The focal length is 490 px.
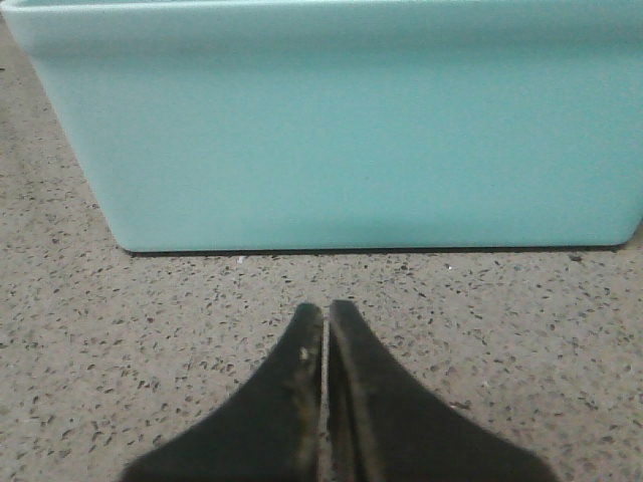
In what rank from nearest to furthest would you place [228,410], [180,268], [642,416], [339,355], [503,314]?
[228,410], [339,355], [642,416], [503,314], [180,268]

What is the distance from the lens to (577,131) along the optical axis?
0.175m

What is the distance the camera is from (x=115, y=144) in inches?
7.18

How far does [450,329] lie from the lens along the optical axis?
0.589ft

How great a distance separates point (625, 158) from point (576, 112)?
2.9cm

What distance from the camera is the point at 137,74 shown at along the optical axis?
0.544 ft

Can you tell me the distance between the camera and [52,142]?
0.320 m

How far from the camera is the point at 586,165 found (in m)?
0.184

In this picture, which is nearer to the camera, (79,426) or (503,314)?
(79,426)

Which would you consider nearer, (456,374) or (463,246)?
(456,374)

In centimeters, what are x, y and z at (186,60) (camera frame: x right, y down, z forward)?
(-4.4, -5.2, 16.2)

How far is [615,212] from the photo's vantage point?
197 millimetres

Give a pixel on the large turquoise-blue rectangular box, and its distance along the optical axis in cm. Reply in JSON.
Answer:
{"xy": [341, 132], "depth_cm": 17.7}

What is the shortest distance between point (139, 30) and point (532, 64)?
0.412 feet

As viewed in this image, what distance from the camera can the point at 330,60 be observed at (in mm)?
161

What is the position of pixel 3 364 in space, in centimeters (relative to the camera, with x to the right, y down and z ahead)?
(-11.1, 5.0, 17.4)

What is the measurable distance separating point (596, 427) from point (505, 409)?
0.084 ft

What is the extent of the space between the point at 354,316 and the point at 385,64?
93 millimetres
